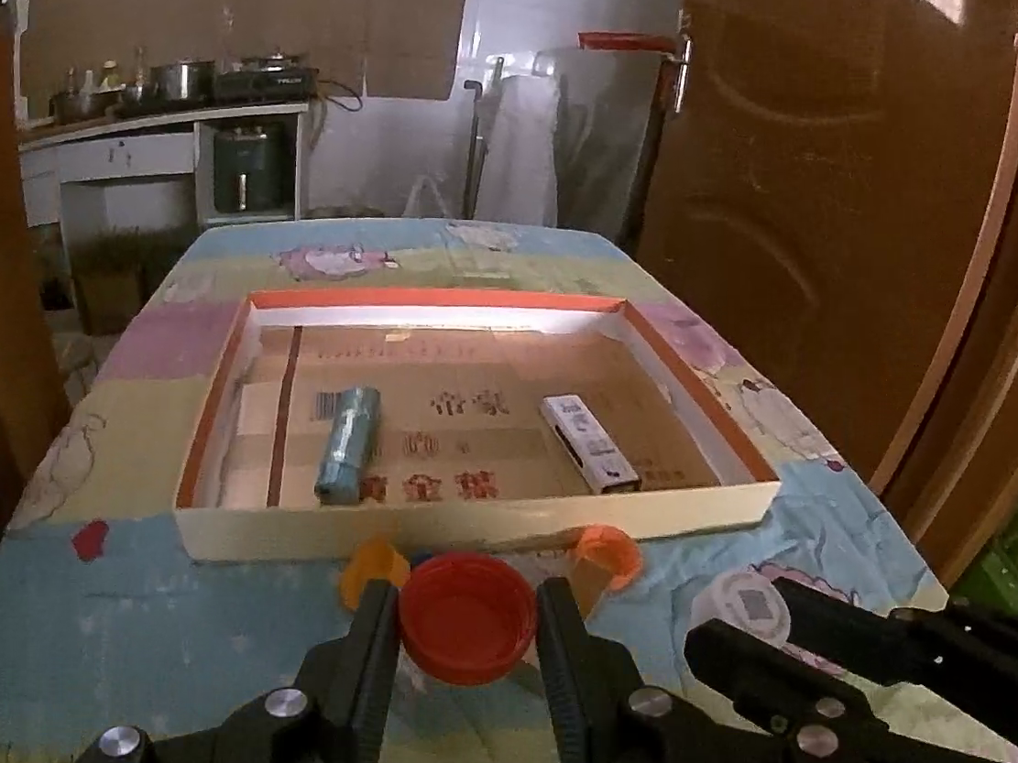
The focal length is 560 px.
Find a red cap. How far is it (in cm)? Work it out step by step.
Position in the image: (468, 613)
Endpoints: (467, 553), (467, 684)
Size in the image = 684 − 553 = 131 px
Real size ≈ 2.9 cm
Distance = focal length × real size / size in the image = 560 × 2.9 / 131 = 12.4 cm
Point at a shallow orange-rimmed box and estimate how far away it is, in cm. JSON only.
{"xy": [468, 361], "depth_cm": 38.2}
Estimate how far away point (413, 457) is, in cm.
29.9
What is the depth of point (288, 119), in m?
1.47
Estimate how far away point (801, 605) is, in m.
0.14
